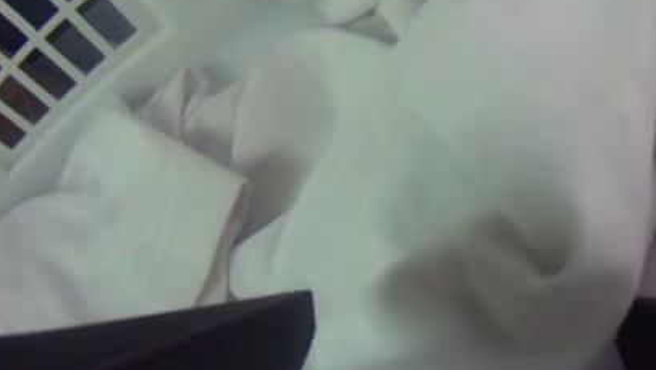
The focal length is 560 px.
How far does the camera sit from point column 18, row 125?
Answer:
Somewhere near 26.0 cm.
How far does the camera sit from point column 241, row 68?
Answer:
Somewhere near 26.4 cm.
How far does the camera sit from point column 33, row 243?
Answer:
Somewhere near 25.4 cm.
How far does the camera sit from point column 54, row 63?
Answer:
Somewhere near 25.0 cm.
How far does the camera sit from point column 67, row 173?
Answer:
Somewhere near 26.3 cm.
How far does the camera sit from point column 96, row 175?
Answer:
Somewhere near 25.3 cm.
